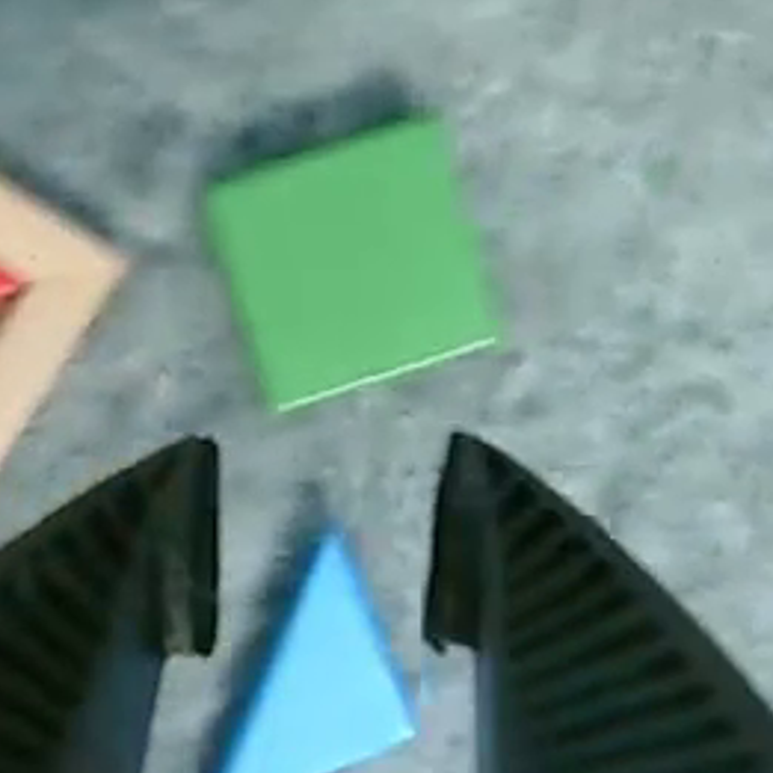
Q1. Say the depth of the green square. Measure in m. Leave out the unit.
A1. 0.192

Q2. How wide does the green square measure in m? Leave out the unit.
A2. 0.037

Q3. Depth to the blue triangle, please. Measure in m. Leave out the unit.
A3. 0.195

